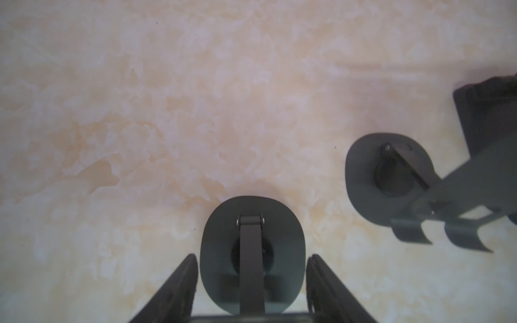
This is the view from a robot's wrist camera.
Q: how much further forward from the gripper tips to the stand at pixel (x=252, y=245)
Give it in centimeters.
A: I'd say 2.3 centimeters.
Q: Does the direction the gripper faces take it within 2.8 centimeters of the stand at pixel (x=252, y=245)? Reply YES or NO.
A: YES.
